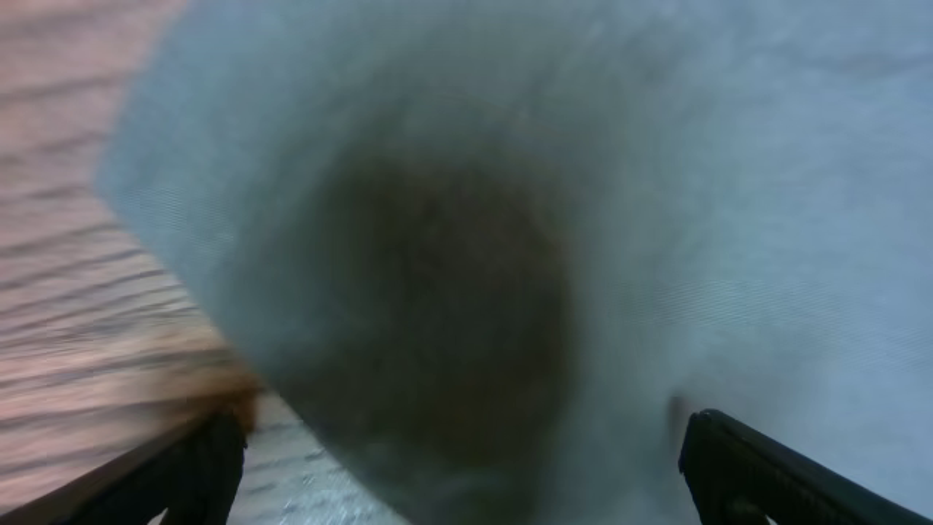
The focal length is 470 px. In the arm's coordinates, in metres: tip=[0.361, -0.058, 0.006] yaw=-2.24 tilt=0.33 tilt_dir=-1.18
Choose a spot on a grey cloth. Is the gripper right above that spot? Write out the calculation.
Grey cloth: at (540, 223)
Where the gripper would land: (452, 405)
Error right in the picture ≈ 0.019 m
Error up in the picture ≈ 0.041 m
Picture right, in the arm's axes = (cos(yaw), sin(yaw)) = (cos(-2.24), sin(-2.24)) = (-0.620, -0.784)
Picture up, in the arm's axes = (-sin(yaw), cos(yaw)) = (0.784, -0.620)
Move = error right × picture right + error up × picture up = 0.019 × (-0.620, -0.784) + 0.041 × (0.784, -0.620) = (0.020, -0.040) m
New position = tip + move = (0.361, -0.058) + (0.020, -0.040) = (0.381, -0.098) m
Length of the move = √(0.020² + (-0.040)²) = 0.045 m
Lined up (within 0.02 m)? 0.045 ≥ 0.02, so no
